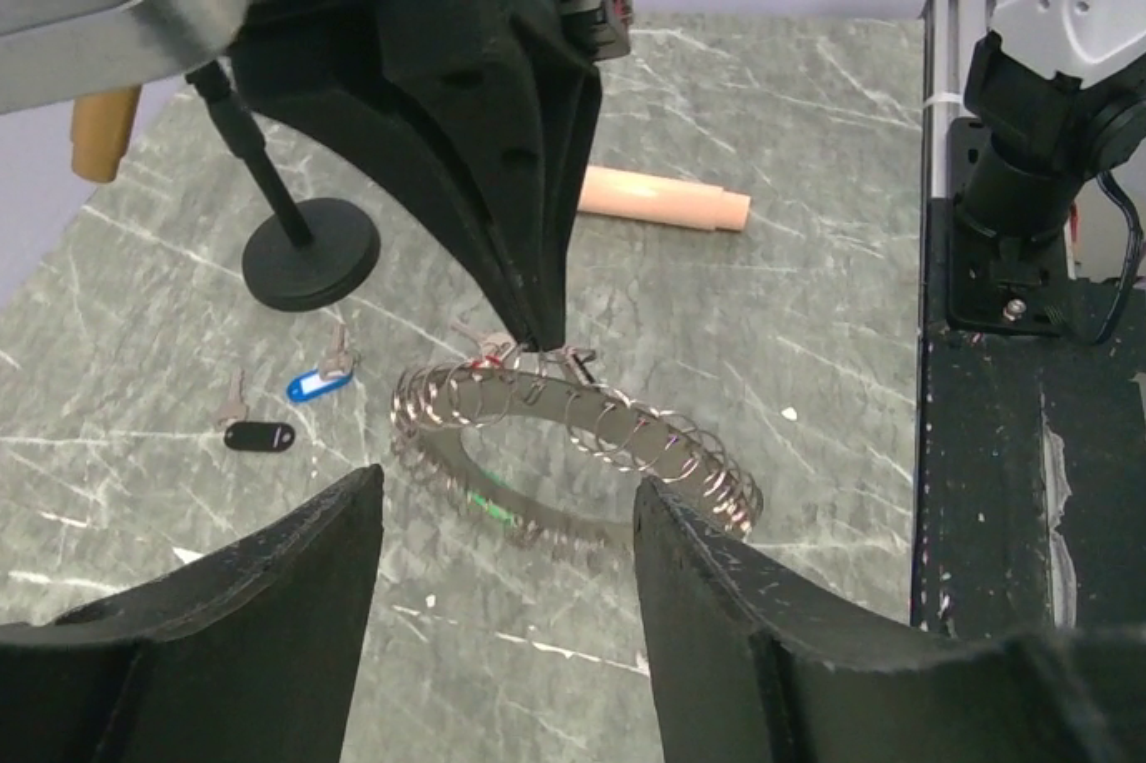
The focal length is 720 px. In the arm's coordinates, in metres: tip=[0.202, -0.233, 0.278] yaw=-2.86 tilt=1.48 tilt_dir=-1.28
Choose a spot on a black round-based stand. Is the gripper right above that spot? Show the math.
Black round-based stand: at (306, 275)
Going straight down, the gripper lands at: (607, 721)
Offset right in the image: about -0.212 m
Offset up in the image: about 0.315 m
Image right, in the arm's axes = (cos(yaw), sin(yaw)) = (cos(-2.86), sin(-2.86)) = (-0.961, -0.278)
Image up, in the arm's axes = (-sin(yaw), cos(yaw)) = (0.278, -0.961)
Move = offset right * image right + offset up * image up = -0.212 * (-0.961, -0.278) + 0.315 * (0.278, -0.961) = (0.291, -0.244) m
Goal = tip + move = (0.202, -0.233) + (0.291, -0.244) = (0.493, -0.477) m
Distance to move = sqrt(0.291^2 + (-0.244)^2) = 0.380 m
Lined up (within 0.02 m)? 0.380 >= 0.02, so no
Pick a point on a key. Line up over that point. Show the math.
Key: at (232, 411)
Going straight down, the gripper lands at: (607, 721)
Offset right in the image: about -0.255 m
Offset up in the image: about 0.207 m
Image right, in the arm's axes = (cos(yaw), sin(yaw)) = (cos(-2.86), sin(-2.86)) = (-0.961, -0.278)
Image up, in the arm's axes = (-sin(yaw), cos(yaw)) = (0.278, -0.961)
Move = offset right * image right + offset up * image up = -0.255 * (-0.961, -0.278) + 0.207 * (0.278, -0.961) = (0.303, -0.128) m
Goal = tip + move = (0.202, -0.233) + (0.303, -0.128) = (0.505, -0.361) m
Distance to move = sqrt(0.303^2 + (-0.128)^2) = 0.329 m
Lined up before moving (within 0.02 m)? 0.329 >= 0.02, so no
